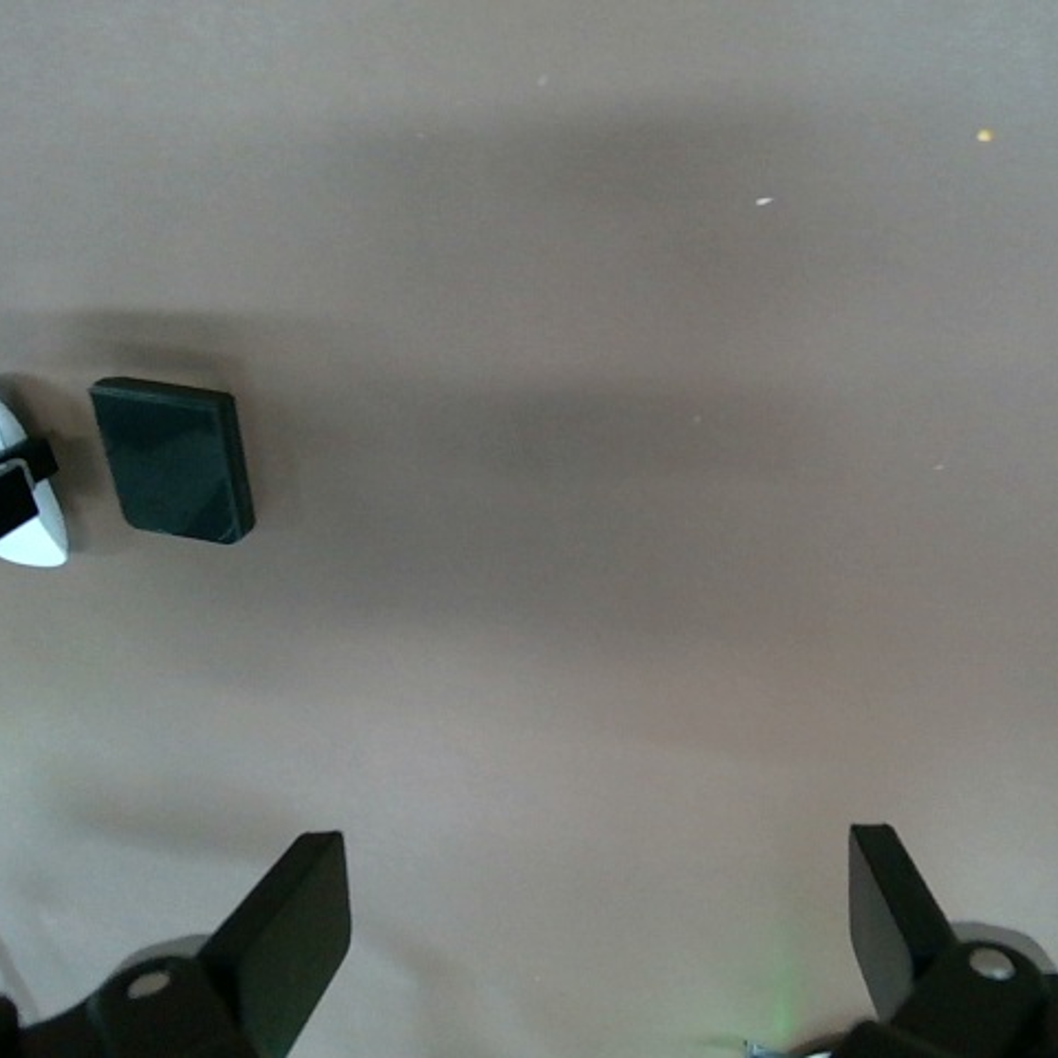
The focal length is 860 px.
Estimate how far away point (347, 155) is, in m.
0.363
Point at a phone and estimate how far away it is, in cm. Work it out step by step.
Location: (170, 461)
Opposite edges: (160, 382), (187, 536)
Span in the image = √((187 - 160)² + (536 - 382)²) = 156 px
Physical span ≈ 8.6 cm
Depth = focal length · physical span / span in the image = 860 · 8.6 / 156 = 47.4 cm
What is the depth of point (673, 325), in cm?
37.0
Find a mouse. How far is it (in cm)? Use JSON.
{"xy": [47, 538], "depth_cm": 47.9}
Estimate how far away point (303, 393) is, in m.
0.424
